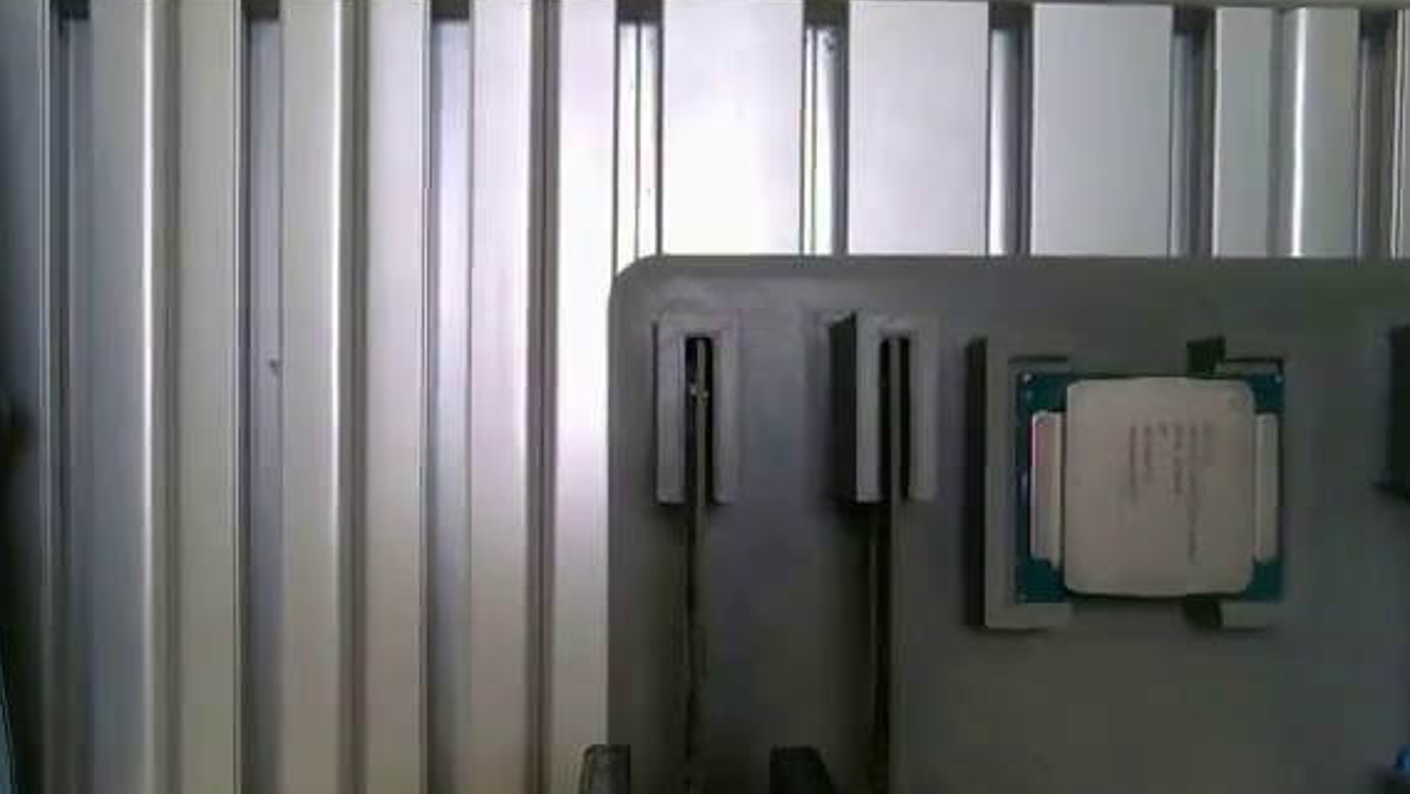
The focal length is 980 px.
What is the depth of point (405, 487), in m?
0.21
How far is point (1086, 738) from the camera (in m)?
0.20
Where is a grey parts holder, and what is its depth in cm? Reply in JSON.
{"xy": [1212, 758], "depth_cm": 20.2}
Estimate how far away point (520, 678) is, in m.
0.21
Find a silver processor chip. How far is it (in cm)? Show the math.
Position in the image: (1158, 497)
Edge pixels: (1159, 378), (1159, 596)
Span in the image = 596 - 378 = 218 px
Physical span ≈ 4.2 cm
Depth = focal length * physical span / span in the image = 980 * 4.2 / 218 = 18.9 cm
